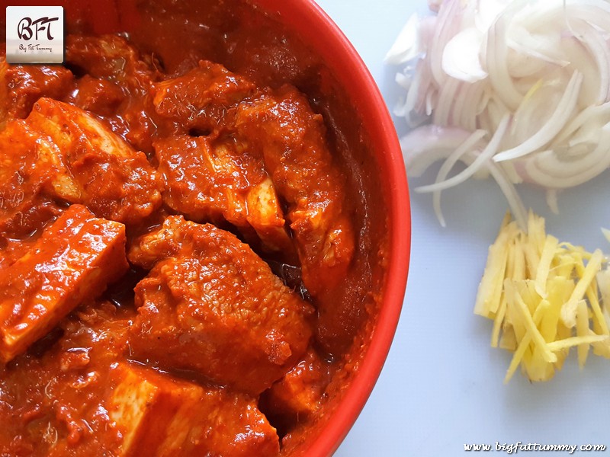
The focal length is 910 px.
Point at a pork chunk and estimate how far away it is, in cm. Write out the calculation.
Position in the image: (302, 181)
Opposite edges: (268, 91), (340, 280)
Apparent size = sqrt((340 - 268)^2 + (280 - 91)^2) = 202 px
Real size ≈ 6.0 cm
Distance from the camera = focal length * real size / apparent size = 910 * 6.0 / 202 = 27.0 cm
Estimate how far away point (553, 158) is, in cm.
33.4
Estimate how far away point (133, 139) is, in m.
0.286
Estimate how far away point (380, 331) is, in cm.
25.0
